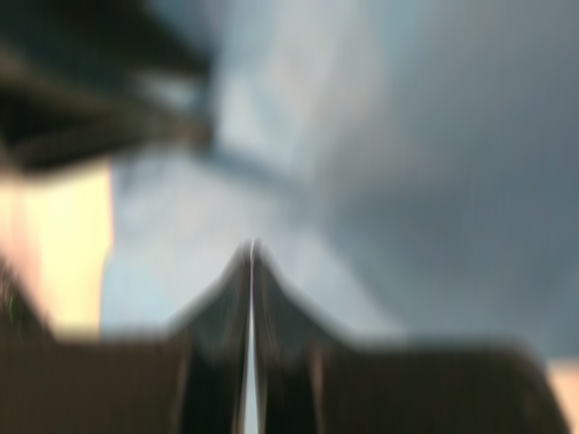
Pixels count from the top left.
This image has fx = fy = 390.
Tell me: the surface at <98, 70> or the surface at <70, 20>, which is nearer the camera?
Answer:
surface at <98, 70>
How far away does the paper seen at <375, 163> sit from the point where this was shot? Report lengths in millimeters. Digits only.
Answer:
147
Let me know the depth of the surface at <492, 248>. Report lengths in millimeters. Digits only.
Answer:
129
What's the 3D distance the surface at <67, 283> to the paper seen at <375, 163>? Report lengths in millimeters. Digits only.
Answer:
350
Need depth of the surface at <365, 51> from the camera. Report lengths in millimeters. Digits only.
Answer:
141
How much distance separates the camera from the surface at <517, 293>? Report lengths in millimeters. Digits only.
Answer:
127
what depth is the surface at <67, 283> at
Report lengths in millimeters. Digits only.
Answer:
371
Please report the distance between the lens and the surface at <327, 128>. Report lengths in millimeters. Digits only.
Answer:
155
